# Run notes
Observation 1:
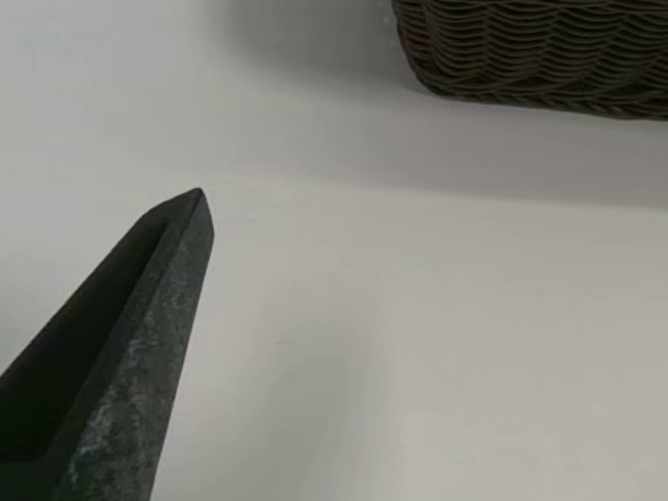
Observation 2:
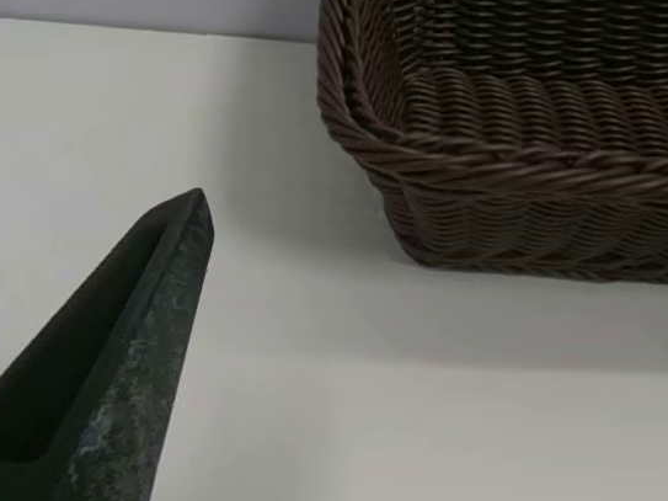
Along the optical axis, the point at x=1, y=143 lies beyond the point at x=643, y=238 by 0.09m.
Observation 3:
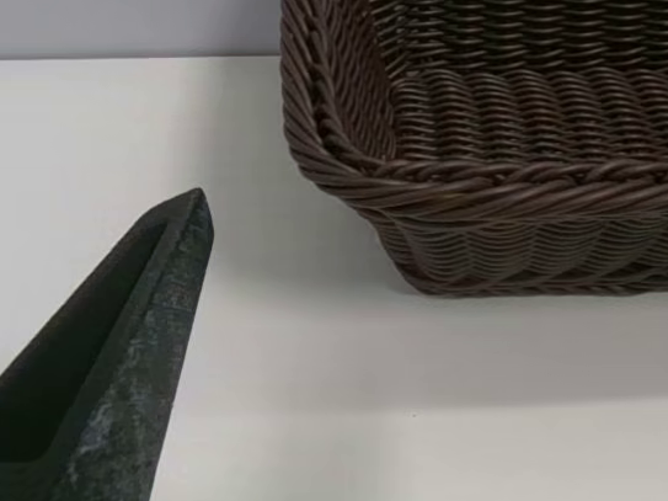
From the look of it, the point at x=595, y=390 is 0.29m from the camera.
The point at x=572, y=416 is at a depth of 0.28m.
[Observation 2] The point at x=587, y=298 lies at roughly 0.34m from the camera.
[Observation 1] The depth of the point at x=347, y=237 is 0.30m.
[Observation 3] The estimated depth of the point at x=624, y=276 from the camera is 0.30m.
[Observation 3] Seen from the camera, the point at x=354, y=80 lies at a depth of 0.31m.
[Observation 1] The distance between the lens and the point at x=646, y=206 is 0.30m.
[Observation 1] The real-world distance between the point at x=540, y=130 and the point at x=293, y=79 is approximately 0.11m.
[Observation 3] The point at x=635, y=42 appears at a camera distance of 0.37m.
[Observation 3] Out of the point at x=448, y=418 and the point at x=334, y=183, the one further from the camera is the point at x=448, y=418.
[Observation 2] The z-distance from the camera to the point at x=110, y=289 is 0.10m.
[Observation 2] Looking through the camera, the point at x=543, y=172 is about 0.25m away.
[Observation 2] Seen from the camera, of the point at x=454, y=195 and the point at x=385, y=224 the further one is the point at x=385, y=224.
